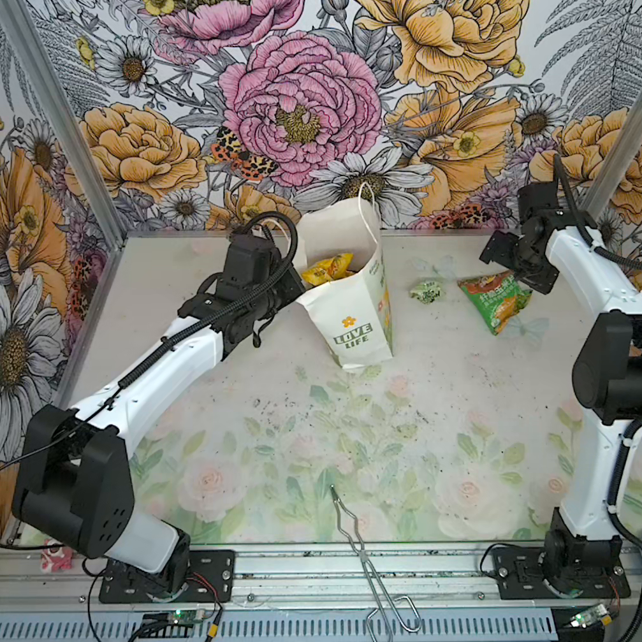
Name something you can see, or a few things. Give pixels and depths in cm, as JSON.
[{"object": "metal wire tongs", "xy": [380, 624], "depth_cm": 71.9}, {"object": "aluminium front rail", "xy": [392, 597], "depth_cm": 74.2}]
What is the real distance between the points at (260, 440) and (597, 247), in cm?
64.3
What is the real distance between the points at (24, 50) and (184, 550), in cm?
88.8
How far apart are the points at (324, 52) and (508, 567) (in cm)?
94.5
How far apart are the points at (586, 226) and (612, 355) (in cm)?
22.1
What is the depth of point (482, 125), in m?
1.042
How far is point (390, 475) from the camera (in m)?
0.858
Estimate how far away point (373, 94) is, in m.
0.989
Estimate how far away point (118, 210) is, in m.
1.221
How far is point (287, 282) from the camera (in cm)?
76.3
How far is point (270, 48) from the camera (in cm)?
92.0
